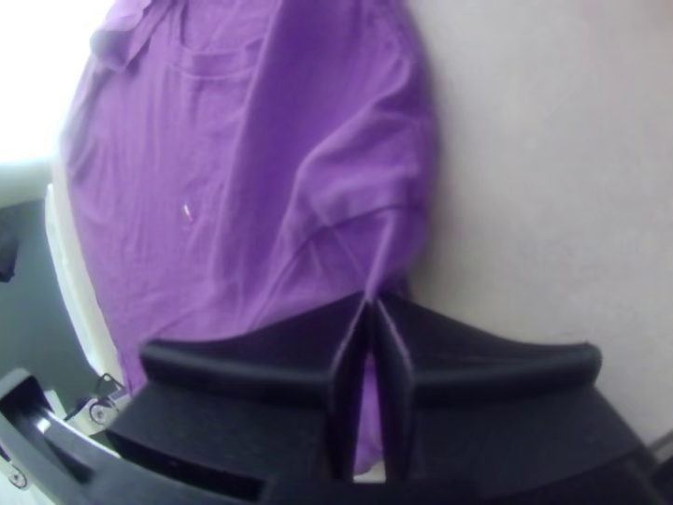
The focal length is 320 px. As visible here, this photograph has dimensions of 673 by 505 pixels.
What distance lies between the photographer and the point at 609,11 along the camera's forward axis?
2.09 inches

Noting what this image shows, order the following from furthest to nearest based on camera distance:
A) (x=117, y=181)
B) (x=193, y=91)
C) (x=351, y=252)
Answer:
(x=117, y=181)
(x=193, y=91)
(x=351, y=252)

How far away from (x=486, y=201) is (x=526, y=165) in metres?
0.019

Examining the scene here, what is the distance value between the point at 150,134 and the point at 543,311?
0.267 metres

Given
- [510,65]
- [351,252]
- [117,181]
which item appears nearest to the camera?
[510,65]

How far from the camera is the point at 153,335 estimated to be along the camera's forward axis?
0.293 metres

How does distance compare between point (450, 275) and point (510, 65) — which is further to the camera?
point (450, 275)

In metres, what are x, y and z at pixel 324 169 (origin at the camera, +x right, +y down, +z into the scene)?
(-0.005, -0.032, 0.121)

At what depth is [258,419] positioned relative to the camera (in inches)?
1.51

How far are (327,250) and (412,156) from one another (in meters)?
0.051

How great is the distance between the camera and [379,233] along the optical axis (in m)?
0.115

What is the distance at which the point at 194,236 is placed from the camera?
19.6 centimetres

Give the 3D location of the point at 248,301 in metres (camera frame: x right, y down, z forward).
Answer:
(-0.050, 0.028, 0.175)

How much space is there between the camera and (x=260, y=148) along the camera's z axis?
0.138 meters

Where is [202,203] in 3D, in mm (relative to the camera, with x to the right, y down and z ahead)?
(-82, -28, 182)

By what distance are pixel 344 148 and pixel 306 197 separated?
0.087 feet

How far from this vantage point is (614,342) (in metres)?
0.085

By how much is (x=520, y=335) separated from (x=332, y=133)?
0.355ft

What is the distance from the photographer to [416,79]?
0.317 feet

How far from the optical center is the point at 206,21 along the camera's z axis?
5.80 inches

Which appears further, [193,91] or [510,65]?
[193,91]

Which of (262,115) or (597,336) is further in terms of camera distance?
(262,115)

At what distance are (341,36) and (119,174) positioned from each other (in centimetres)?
26.1
